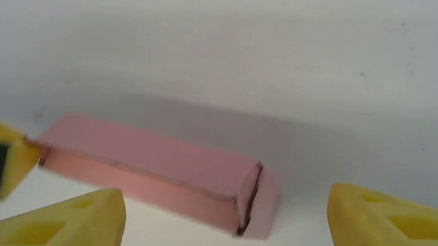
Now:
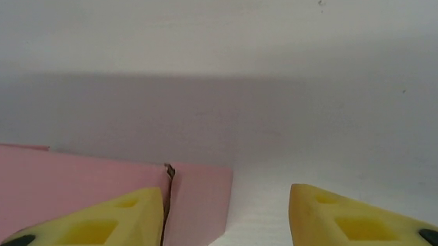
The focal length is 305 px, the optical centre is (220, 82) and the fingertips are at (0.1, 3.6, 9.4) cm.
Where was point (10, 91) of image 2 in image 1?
[104, 100]
